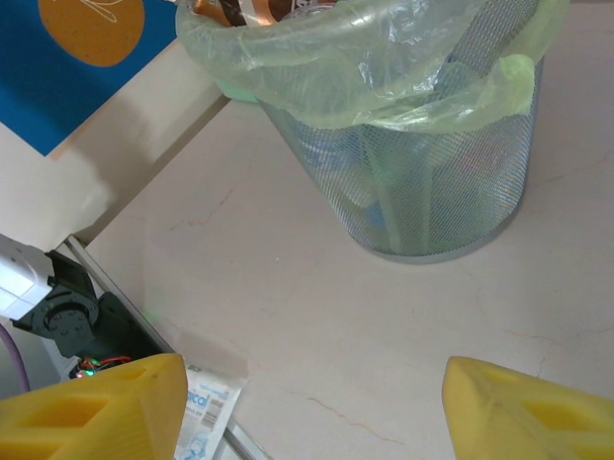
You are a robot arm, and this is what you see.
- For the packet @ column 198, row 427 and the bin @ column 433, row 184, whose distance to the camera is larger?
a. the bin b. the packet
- b. the packet
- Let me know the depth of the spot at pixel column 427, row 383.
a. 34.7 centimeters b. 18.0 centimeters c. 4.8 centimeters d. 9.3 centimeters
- a. 34.7 centimeters
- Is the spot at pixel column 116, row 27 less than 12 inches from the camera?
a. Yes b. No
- b. No
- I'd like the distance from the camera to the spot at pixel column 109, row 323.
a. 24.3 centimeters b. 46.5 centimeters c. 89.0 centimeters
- b. 46.5 centimeters
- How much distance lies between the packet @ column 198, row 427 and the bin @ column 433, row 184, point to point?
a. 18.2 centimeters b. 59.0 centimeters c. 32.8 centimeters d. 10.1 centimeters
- c. 32.8 centimeters
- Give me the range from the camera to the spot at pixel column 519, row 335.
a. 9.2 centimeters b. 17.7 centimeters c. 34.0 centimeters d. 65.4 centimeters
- c. 34.0 centimeters
